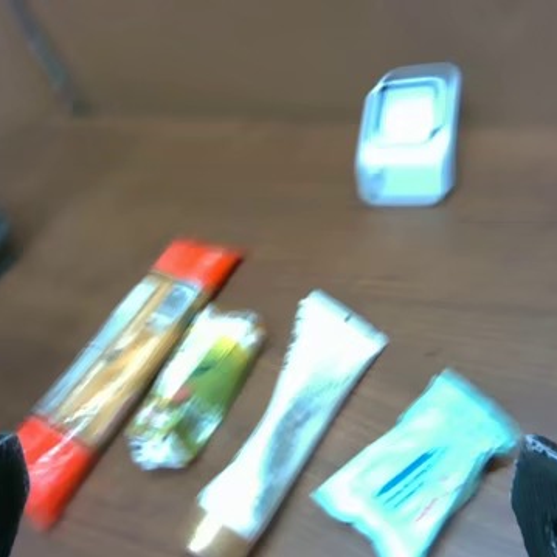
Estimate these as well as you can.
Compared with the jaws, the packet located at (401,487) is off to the right.
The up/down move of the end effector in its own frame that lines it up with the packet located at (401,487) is 187 mm down.
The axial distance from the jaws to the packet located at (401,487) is 167 mm.
